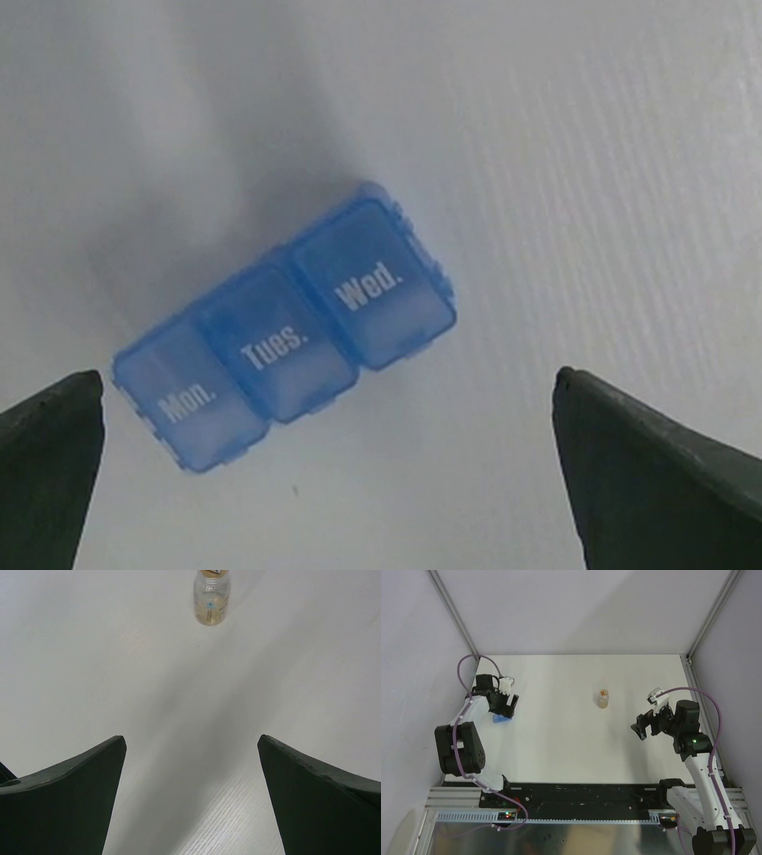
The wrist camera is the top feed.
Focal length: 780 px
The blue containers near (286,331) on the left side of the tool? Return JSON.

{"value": true}

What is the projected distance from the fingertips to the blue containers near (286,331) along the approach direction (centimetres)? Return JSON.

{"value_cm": 3.2}

